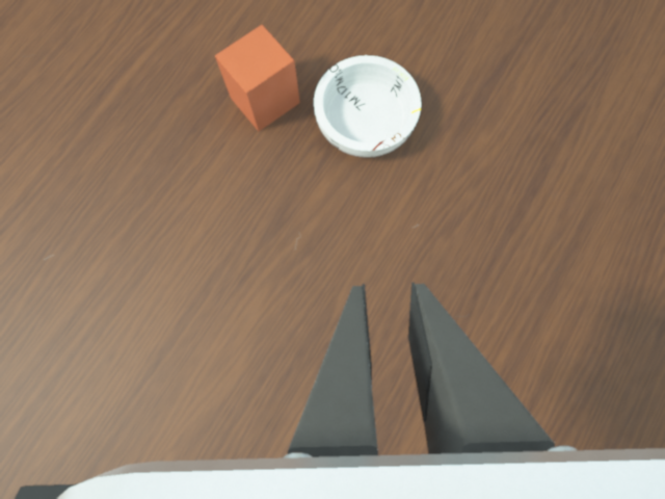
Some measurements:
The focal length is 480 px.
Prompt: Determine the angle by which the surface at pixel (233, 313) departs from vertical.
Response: 90°

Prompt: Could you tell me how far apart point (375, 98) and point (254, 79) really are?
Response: 8 cm

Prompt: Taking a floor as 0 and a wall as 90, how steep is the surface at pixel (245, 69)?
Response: 0°

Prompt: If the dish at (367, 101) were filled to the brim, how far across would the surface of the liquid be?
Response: 5 cm

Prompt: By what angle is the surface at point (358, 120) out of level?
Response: 0°

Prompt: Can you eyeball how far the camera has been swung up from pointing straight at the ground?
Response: 15°

